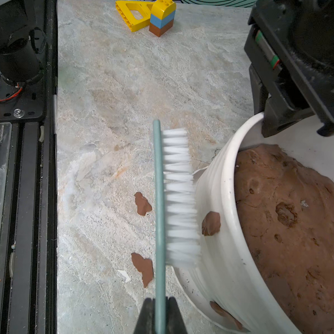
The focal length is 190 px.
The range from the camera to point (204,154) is 12.8 inches.
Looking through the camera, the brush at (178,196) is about 3.8 inches away.
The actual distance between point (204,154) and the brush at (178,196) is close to 9.4 inches.
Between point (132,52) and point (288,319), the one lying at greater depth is point (132,52).
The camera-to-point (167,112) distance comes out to 13.1 inches.
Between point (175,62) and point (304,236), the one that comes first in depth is point (304,236).
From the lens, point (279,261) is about 6.1 inches away.
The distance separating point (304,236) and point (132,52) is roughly 14.4 inches.
